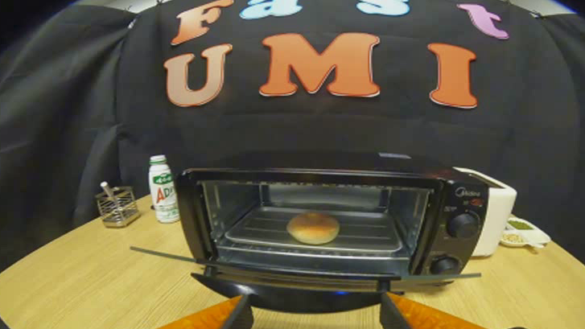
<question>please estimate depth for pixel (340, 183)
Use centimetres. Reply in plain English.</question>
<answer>It's roughly 26.7 cm from the lens.</answer>
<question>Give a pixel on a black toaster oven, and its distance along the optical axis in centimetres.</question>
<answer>(308, 165), 30.5 cm</answer>
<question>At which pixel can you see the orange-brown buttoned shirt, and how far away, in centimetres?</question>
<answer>I don't see the orange-brown buttoned shirt anywhere in the frame.</answer>
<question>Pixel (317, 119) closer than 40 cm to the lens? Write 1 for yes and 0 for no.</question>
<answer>0</answer>
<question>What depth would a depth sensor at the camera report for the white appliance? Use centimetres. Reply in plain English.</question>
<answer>31.4 cm from the camera.</answer>
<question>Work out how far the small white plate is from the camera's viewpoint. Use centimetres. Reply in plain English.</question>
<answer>I'd estimate 39.8 cm.</answer>
